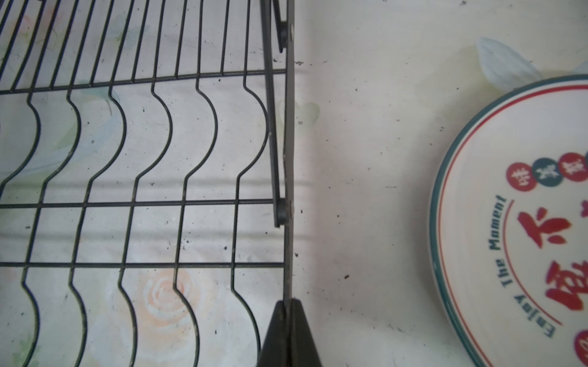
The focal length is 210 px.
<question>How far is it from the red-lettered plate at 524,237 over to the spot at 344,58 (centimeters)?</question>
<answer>17.0 centimeters</answer>
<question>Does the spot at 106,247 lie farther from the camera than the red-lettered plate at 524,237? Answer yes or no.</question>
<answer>yes</answer>
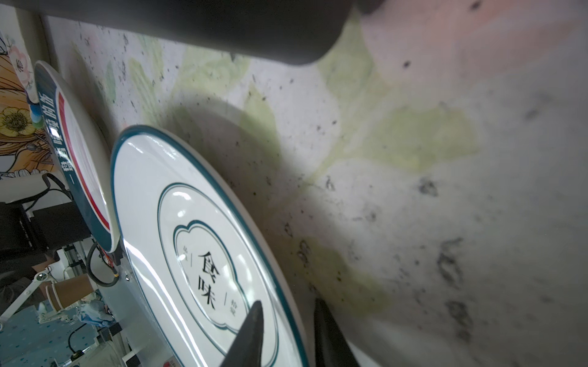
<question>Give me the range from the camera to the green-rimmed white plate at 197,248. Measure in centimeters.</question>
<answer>That's 13.3 centimeters.</answer>
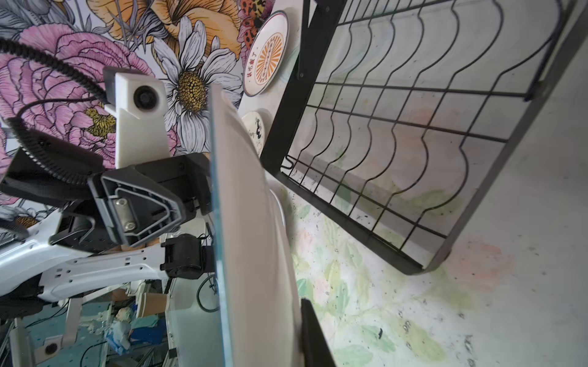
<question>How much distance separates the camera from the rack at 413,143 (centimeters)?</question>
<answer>About 23.7 centimeters from the camera.</answer>
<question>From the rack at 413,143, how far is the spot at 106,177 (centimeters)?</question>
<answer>They're about 29.9 centimeters apart.</answer>
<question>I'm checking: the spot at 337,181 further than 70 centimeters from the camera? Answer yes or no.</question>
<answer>no</answer>
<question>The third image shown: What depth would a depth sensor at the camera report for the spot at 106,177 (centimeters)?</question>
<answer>The depth is 16.1 centimeters.</answer>
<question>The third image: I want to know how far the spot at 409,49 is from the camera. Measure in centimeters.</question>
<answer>Close to 25.2 centimeters.</answer>
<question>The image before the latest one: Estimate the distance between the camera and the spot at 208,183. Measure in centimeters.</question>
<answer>I'd say 8.0 centimeters.</answer>
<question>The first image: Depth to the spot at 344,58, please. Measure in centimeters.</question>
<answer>About 17.2 centimeters.</answer>
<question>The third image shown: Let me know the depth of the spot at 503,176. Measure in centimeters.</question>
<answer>That's 18.4 centimeters.</answer>
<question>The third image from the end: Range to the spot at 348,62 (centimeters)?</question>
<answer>17.1 centimeters.</answer>
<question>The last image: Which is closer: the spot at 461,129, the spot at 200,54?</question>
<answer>The spot at 461,129, it seems.</answer>
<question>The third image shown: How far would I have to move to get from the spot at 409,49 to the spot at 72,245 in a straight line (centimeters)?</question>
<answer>About 48.5 centimeters.</answer>
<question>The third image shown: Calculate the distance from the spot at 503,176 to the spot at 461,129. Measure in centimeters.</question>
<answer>I'd say 5.3 centimeters.</answer>
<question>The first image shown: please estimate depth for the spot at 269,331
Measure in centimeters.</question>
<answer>Maybe 7.3 centimeters.</answer>
